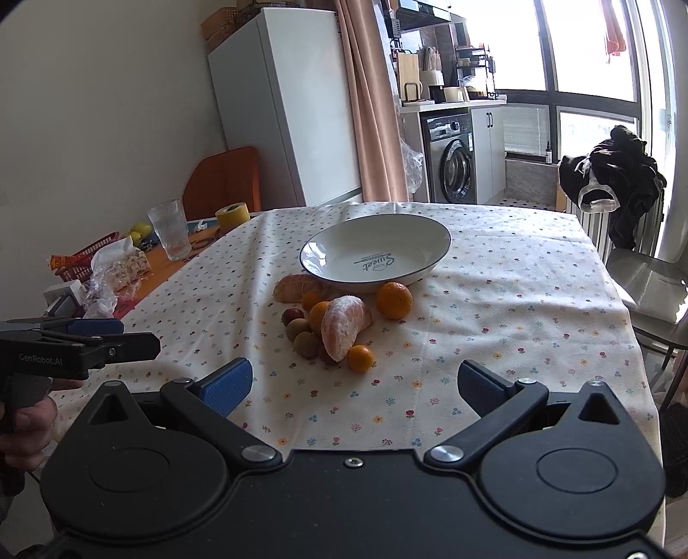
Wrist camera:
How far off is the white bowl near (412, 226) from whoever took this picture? 472 mm
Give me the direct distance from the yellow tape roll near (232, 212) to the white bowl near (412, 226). 432 mm
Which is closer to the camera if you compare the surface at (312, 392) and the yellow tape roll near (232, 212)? the surface at (312, 392)
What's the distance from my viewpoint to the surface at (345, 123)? 1231 mm
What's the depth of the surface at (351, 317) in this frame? 289 mm
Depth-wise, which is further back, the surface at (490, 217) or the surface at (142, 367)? the surface at (490, 217)
